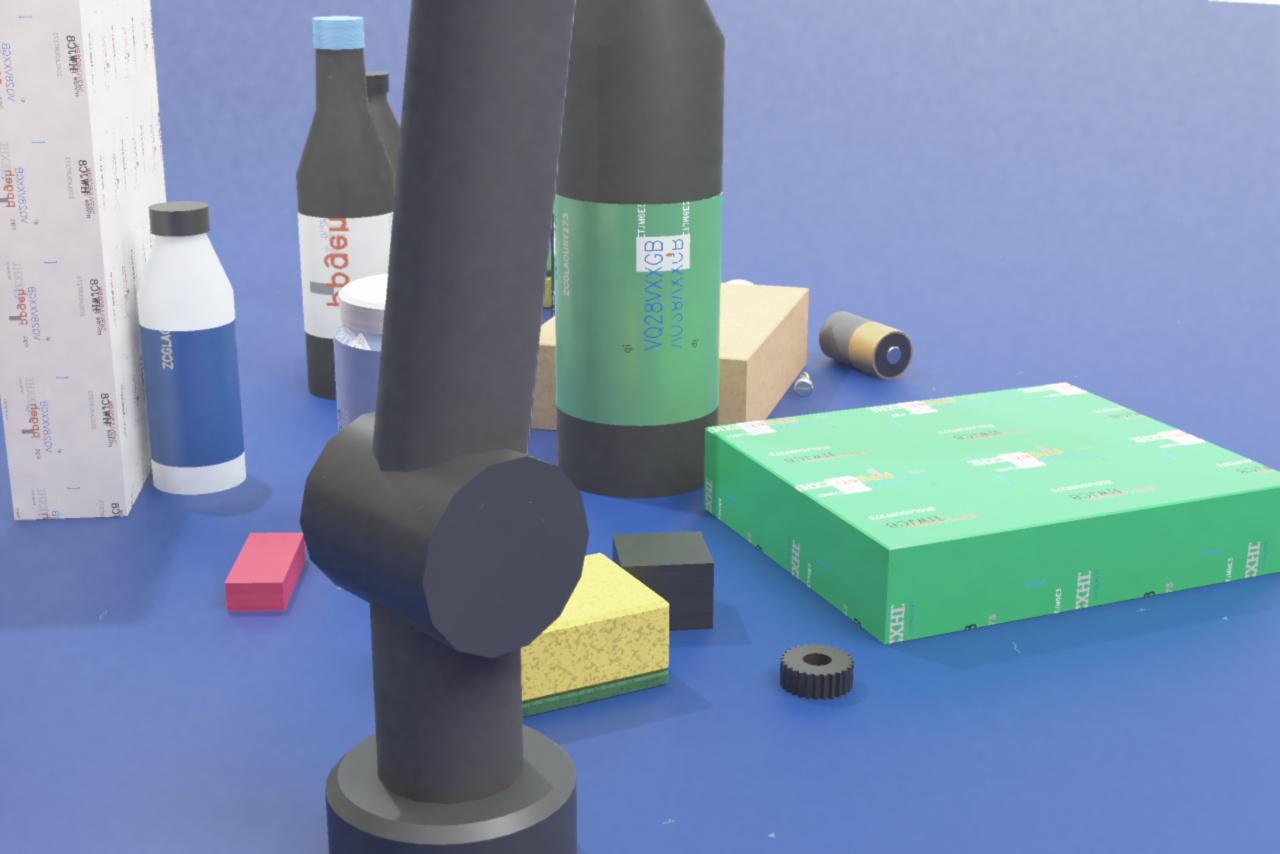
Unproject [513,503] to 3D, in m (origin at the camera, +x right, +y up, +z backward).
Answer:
(-0.037, -0.022, -0.490)

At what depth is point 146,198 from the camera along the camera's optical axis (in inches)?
36.92

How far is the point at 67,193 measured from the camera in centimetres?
80.7

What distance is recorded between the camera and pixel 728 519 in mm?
846

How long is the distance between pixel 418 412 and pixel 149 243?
0.510 metres

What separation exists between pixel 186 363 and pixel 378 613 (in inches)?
15.78

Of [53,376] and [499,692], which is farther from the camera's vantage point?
[53,376]

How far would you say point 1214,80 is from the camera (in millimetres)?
2954

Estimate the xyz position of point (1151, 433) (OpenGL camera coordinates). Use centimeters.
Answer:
(25.7, -0.3, -85.1)

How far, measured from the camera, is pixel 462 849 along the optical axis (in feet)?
1.660

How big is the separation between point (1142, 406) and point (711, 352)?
321 mm

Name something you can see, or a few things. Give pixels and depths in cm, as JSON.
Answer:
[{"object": "block", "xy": [672, 573], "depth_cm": 71.9}, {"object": "gear", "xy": [816, 672], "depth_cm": 66.4}]

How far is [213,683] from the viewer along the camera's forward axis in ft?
2.223

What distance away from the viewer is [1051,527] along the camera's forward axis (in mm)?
730

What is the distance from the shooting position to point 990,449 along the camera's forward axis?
2.710 feet

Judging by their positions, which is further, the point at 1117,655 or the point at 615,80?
the point at 615,80

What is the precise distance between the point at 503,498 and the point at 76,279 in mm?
417

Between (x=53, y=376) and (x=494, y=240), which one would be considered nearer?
(x=494, y=240)
